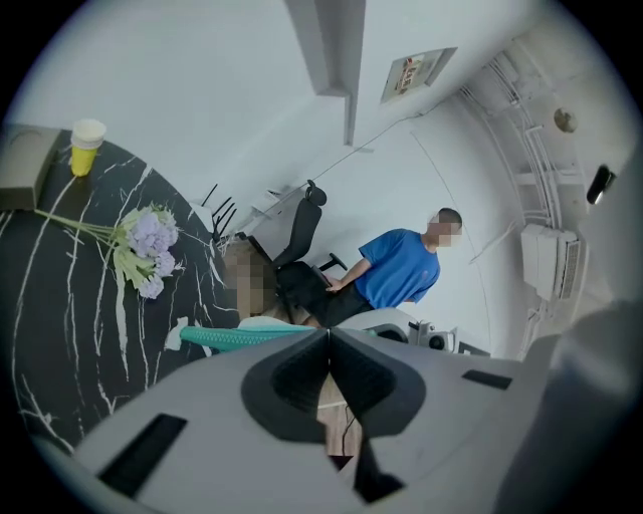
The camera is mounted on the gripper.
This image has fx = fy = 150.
<question>what depth is the point at (465, 225) at</question>
<answer>Depth: 1.34m.</answer>
<question>Of the point at (290, 242) and the point at (262, 119), which lies nearer to the camera?</question>
<answer>Going with the point at (262, 119).</answer>
<question>hey which is further back, the point at (415, 173) or the point at (283, 172)</question>
<answer>I'd go with the point at (415, 173).</answer>
<question>What's the distance to the point at (264, 297) from the camera position?</question>
<answer>1.38m from the camera.</answer>
<question>Under 1m from the camera, the point at (256, 250)? Reply YES or NO.</question>
<answer>NO</answer>
<question>what is distance between the point at (415, 173) and the point at (283, 172)</question>
<answer>My estimate is 1.24m.</answer>
<question>How long would a straight line from the point at (465, 225) to the point at (262, 119) be?</question>
<answer>About 2.08m apart.</answer>
